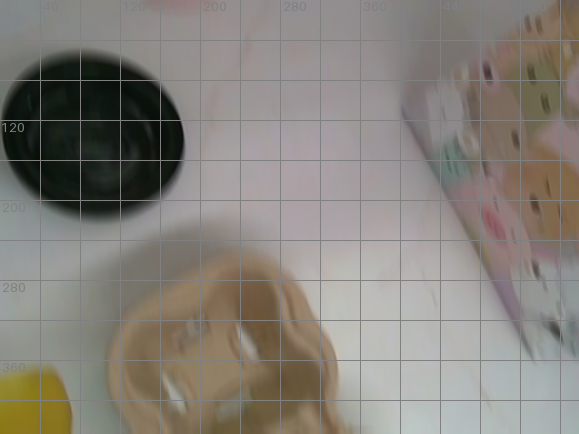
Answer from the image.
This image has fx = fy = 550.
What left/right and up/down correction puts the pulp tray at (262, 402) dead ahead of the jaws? 0.041 m to the left, 0.160 m down
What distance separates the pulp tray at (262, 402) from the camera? 0.298 m
